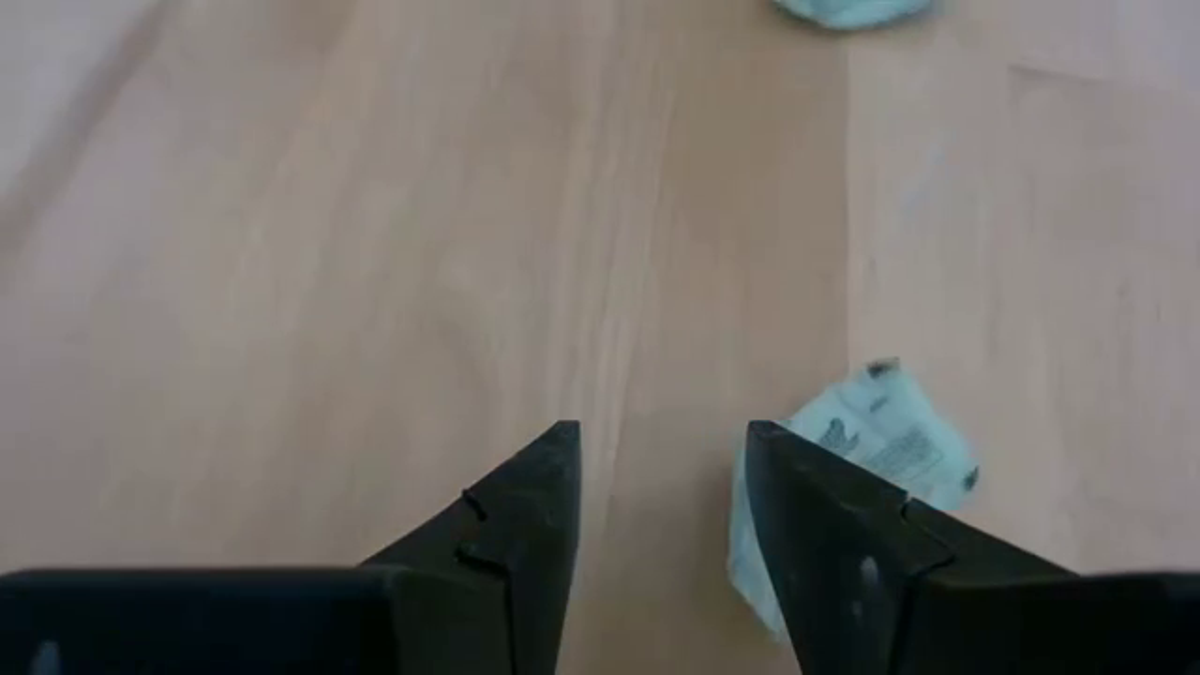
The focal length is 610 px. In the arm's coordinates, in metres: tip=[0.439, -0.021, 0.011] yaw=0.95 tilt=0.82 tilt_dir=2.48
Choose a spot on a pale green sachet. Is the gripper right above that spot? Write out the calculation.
Pale green sachet: pixel (867, 447)
Going straight down, the gripper lands at: (650, 471)
Gap right in the picture ≈ 0.045 m
Gap up in the picture ≈ 0.005 m
Picture right, in the arm's axes = (cos(yaw), sin(yaw)) = (cos(0.95), sin(0.95)) = (0.582, 0.813)
Picture up, in the arm's axes = (-sin(yaw), cos(yaw)) = (-0.813, 0.582)
Move = gap right × picture right + gap up × picture up = 0.045 × (0.582, 0.813) + 0.005 × (-0.813, 0.582) = (0.022, 0.039) m
Goal = tip + move = (0.439, -0.021) + (0.022, 0.039) = (0.461, 0.018) m
Length of the move = √(0.022² + 0.039²) = 0.045 m
Lined up (within 0.02 m)? 0.045 ≥ 0.02, so no
